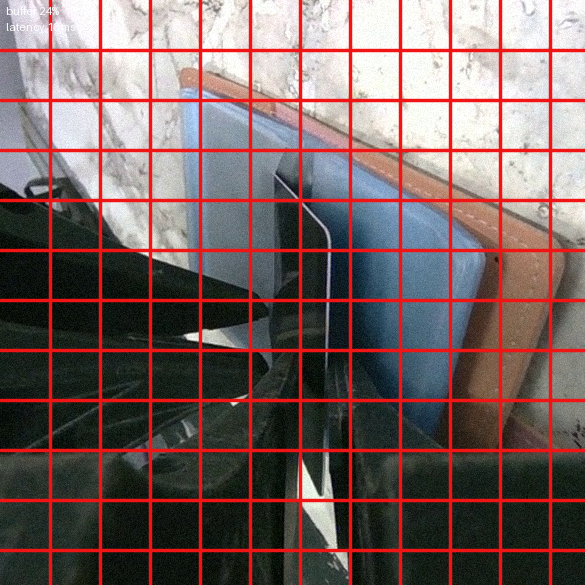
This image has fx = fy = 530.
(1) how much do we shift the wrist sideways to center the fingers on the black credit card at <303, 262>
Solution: My estimate is 0.3cm to the left.
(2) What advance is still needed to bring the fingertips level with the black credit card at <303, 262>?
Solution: 1.6cm ahead.
